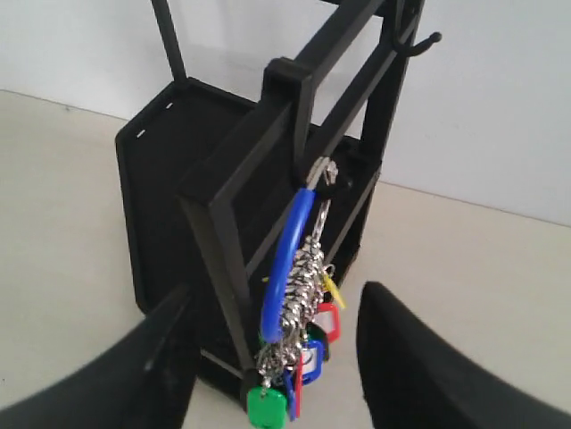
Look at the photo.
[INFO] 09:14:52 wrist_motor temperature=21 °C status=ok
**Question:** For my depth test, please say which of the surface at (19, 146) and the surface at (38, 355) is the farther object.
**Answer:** surface at (19, 146)

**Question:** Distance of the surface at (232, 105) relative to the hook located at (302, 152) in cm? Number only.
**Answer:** 27.9

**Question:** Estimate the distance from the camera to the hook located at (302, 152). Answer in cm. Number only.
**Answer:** 18.1

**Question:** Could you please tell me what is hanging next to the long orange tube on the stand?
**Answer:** The long tube is blue, not orange.

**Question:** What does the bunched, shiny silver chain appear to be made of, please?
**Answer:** It looks like metal.

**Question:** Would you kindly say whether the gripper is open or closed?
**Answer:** It looks open.

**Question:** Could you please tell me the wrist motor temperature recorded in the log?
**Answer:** The log records a wrist motor temperature of 21 °C.

